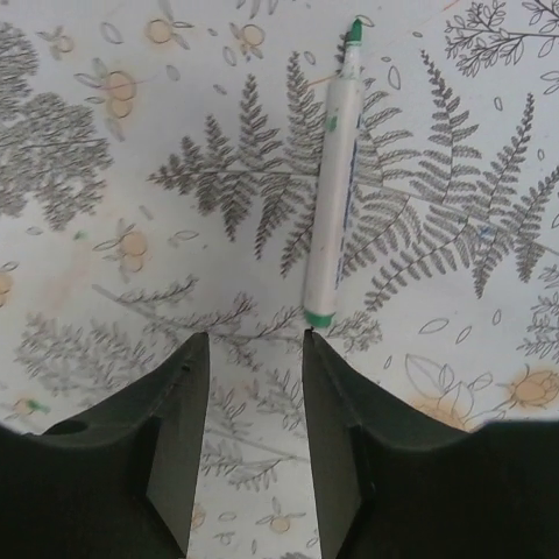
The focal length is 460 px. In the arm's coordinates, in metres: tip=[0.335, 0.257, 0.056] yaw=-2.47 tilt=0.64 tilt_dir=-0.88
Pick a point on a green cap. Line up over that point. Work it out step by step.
Green cap: at (320, 320)
Going straight down, the gripper lands at: (259, 306)
Error right in the picture ≈ 0.026 m
Error up in the picture ≈ -0.006 m
Picture right, in the arm's axes = (cos(yaw), sin(yaw)) = (cos(-2.47), sin(-2.47)) = (-0.783, -0.622)
Picture up, in the arm's axes = (-sin(yaw), cos(yaw)) = (0.622, -0.783)
Move = error right × picture right + error up × picture up = 0.026 × (-0.783, -0.622) + (-0.006) × (0.622, -0.783) = (-0.024, -0.011) m
Goal = tip + move = (0.335, 0.257) + (-0.024, -0.011) = (0.311, 0.246) m
Distance to move = √((-0.024)² + (-0.011)²) = 0.026 m
Lined up before the move (within 0.02 m)? 0.026 ≥ 0.02, so no
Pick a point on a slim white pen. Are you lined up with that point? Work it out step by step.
Slim white pen: at (346, 90)
Going straight down, the gripper lands at: (259, 306)
Error right in the picture ≈ 0.032 m
Error up in the picture ≈ 0.083 m
Picture right, in the arm's axes = (cos(yaw), sin(yaw)) = (cos(-2.47), sin(-2.47)) = (-0.783, -0.622)
Picture up, in the arm's axes = (-sin(yaw), cos(yaw)) = (0.622, -0.783)
Move = error right × picture right + error up × picture up = 0.032 × (-0.783, -0.622) + 0.083 × (0.622, -0.783) = (0.027, -0.085) m
Goal = tip + move = (0.335, 0.257) + (0.027, -0.085) = (0.362, 0.172) m
Distance to move = √(0.027² + (-0.085)²) = 0.089 m
Lined up (within 0.02 m)? 0.089 ≥ 0.02, so no
